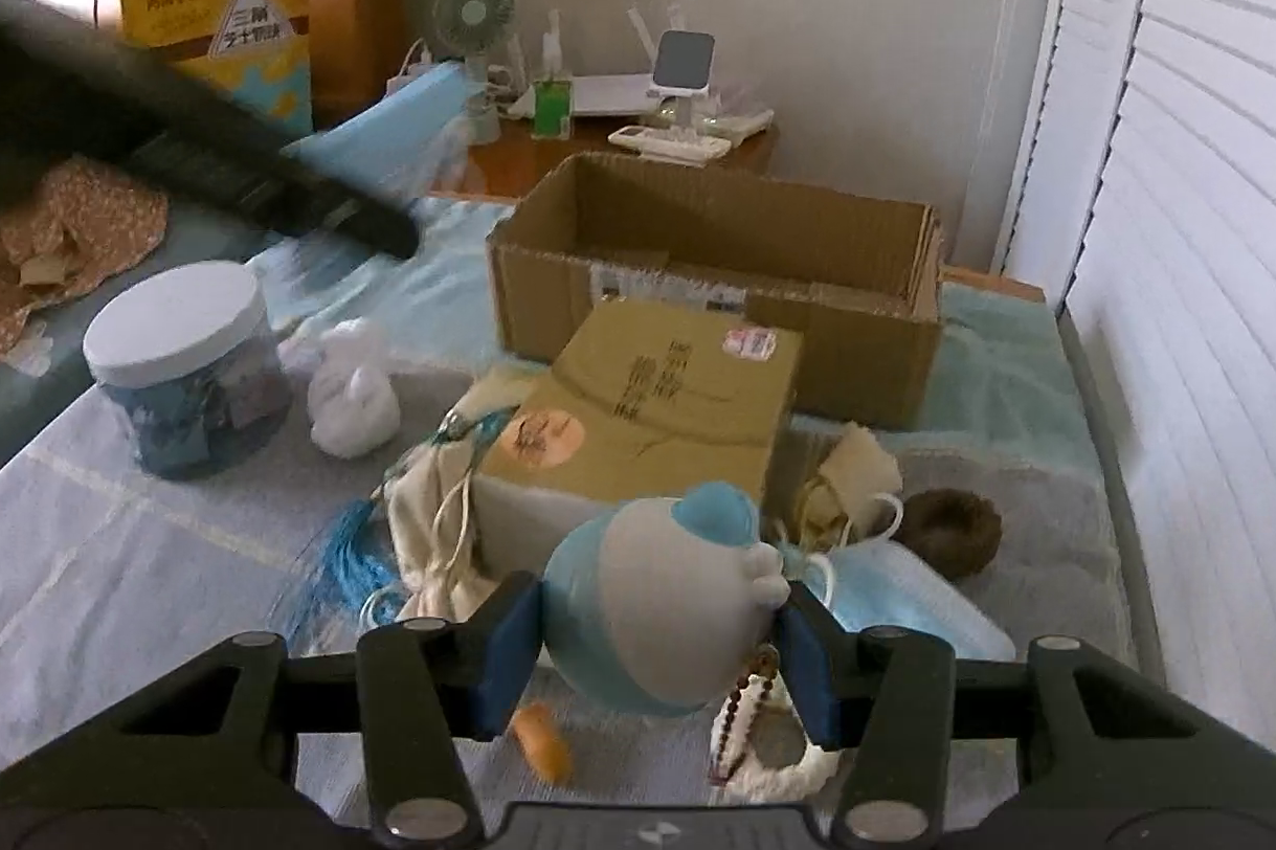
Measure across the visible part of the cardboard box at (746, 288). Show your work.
Physical size ≈ 22.0 cm
Edges: (489, 244), (940, 322)
Size in the image = sqrt((940 - 489)^2 + (322 - 244)^2) = 458 px
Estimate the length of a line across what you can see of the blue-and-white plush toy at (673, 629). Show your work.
Physical size ≈ 3.8 cm
Edges: (625, 503), (703, 705)
Size in the image = sqrt((703 - 625)^2 + (705 - 503)^2) = 217 px
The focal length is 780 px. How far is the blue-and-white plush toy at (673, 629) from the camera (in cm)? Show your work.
Distance from the camera = focal length * physical size / size in the image = 780 * 3.8 / 217 = 13.7 cm
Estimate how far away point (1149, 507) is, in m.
0.323
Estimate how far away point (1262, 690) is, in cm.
19.0
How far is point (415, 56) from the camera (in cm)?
91.0
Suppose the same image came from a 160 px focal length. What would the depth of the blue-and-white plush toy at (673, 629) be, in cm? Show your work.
Distance from the camera = focal length * physical size / size in the image = 160 * 3.8 / 217 = 2.8 cm
